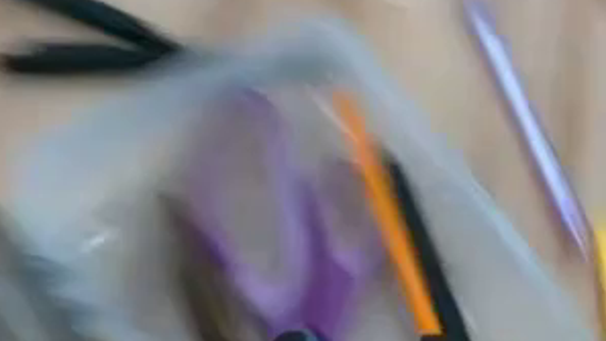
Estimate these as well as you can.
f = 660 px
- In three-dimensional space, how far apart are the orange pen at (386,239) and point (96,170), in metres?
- Estimated: 0.109 metres.
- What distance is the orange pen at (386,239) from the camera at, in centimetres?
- Roughly 25.1 centimetres from the viewpoint.
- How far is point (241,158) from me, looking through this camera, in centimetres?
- Approximately 25.0 centimetres.
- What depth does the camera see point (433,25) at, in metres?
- The depth is 0.313 metres.
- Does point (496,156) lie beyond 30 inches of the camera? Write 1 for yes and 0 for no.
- 0
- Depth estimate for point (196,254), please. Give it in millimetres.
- About 226 millimetres from the camera.
